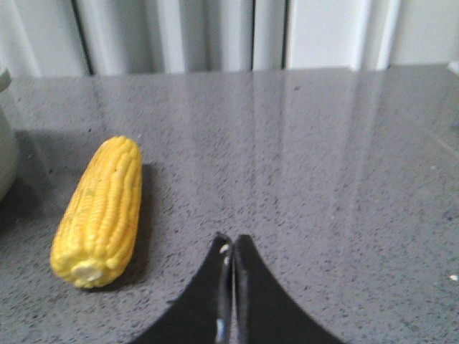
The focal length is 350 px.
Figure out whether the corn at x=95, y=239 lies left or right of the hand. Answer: Left
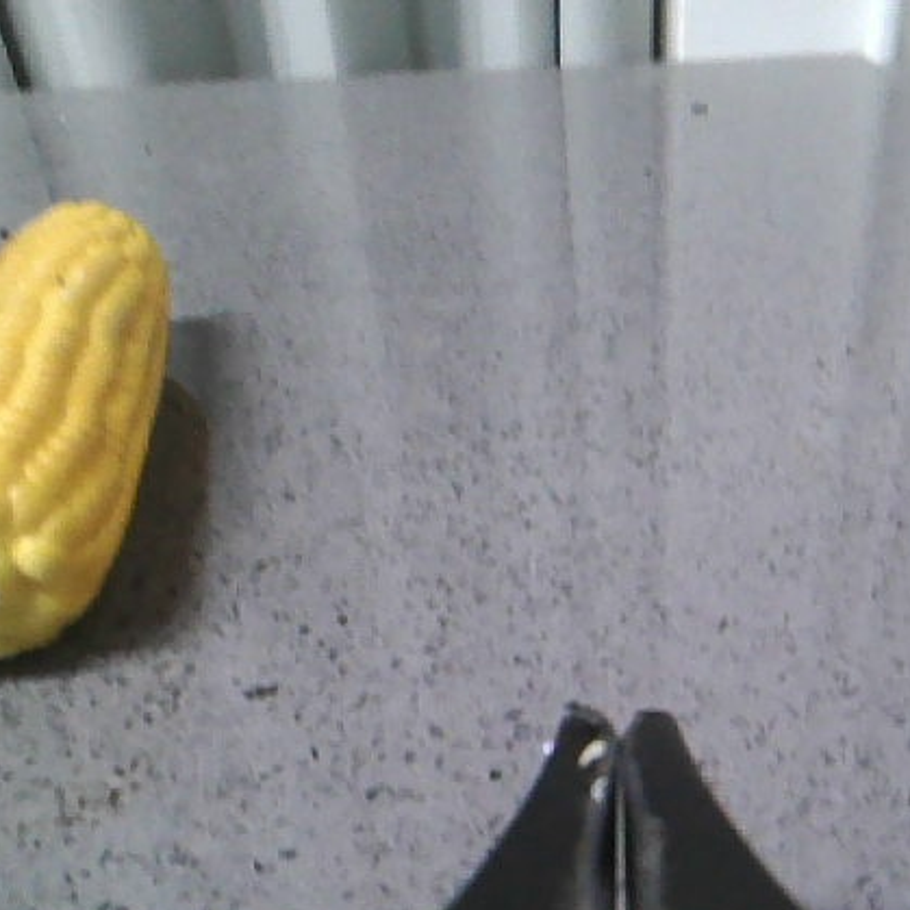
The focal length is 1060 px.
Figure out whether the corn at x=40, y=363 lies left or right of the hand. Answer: Left
